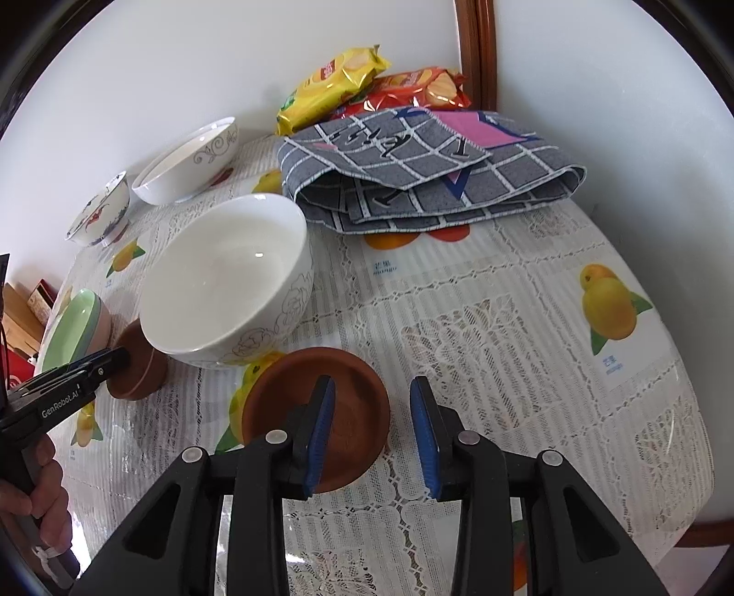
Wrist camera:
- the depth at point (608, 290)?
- 15.8 cm
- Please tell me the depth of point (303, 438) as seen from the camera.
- 7.6 cm
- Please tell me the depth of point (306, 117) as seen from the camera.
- 32.0 cm
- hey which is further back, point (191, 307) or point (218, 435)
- point (191, 307)
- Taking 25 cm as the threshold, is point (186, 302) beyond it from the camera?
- no
